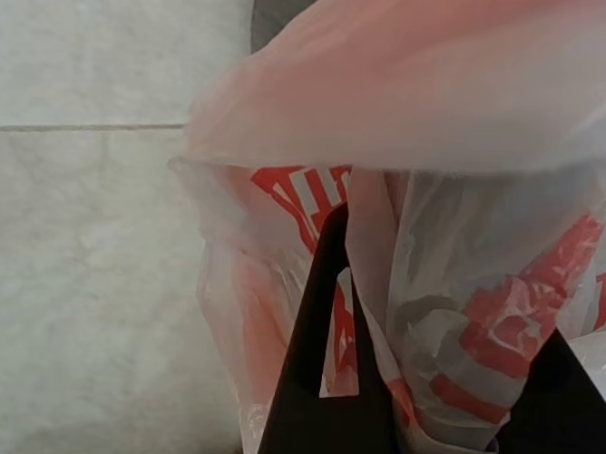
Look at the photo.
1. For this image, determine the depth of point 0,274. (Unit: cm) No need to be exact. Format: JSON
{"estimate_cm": 39}
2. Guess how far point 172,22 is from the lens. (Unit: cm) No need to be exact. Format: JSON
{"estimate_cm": 34}
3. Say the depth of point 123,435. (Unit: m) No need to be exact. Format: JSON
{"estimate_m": 0.45}
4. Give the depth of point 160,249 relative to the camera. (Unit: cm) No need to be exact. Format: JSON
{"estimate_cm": 40}
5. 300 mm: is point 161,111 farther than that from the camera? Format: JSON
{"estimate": true}
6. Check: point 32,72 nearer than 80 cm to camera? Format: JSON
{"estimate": true}
